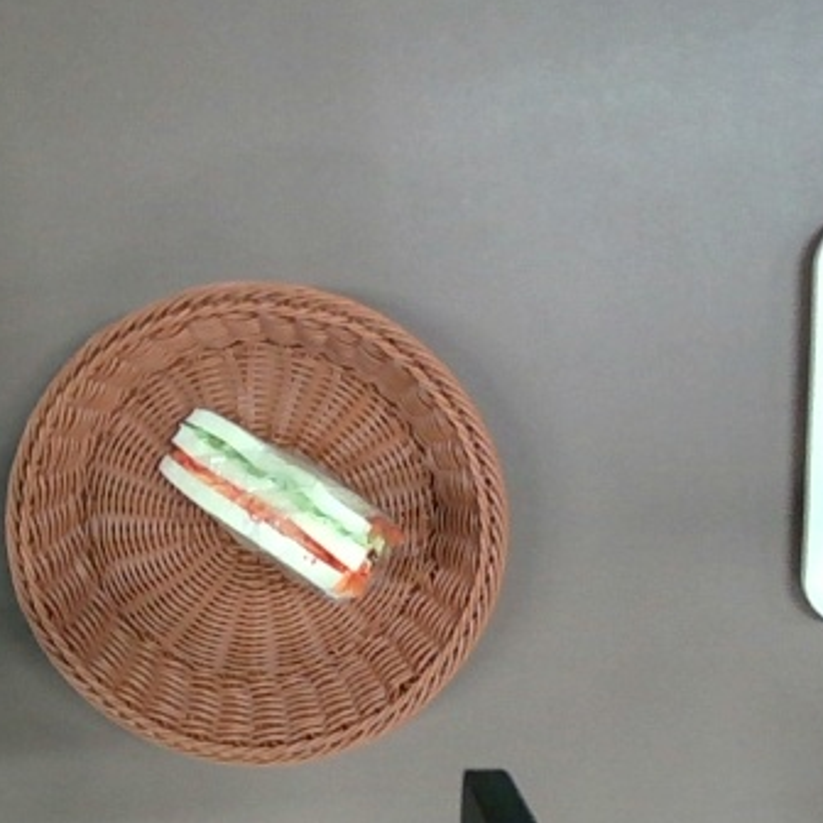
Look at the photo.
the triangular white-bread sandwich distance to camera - 0.517 meters
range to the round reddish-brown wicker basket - 0.591 meters
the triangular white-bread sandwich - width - 0.052 meters
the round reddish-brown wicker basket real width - 0.293 meters
